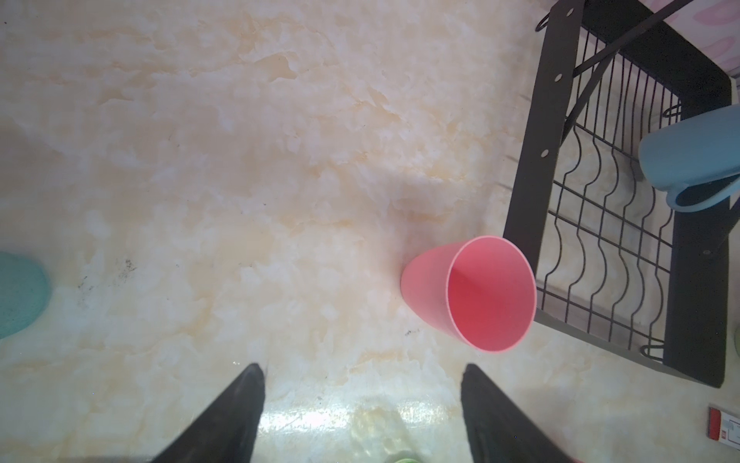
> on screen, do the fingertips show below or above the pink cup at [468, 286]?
below
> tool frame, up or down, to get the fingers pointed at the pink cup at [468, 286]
down
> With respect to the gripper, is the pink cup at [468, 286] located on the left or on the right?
right
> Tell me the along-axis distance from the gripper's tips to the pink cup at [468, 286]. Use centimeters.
14.2
